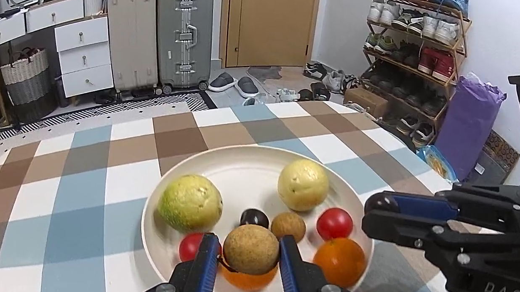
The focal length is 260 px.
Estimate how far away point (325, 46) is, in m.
2.189
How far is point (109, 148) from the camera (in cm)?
31.3
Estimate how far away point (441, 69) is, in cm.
103.4
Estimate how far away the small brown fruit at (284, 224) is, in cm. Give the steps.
Real span ~ 2.9 cm
Edge pixels: (271, 222), (306, 229)
Span in pixels = sqrt((306 - 271)**2 + (229 - 222)**2) = 36 px
Depth = focal length * real span / span in pixels = 260 * 2.9 / 36 = 20.9 cm
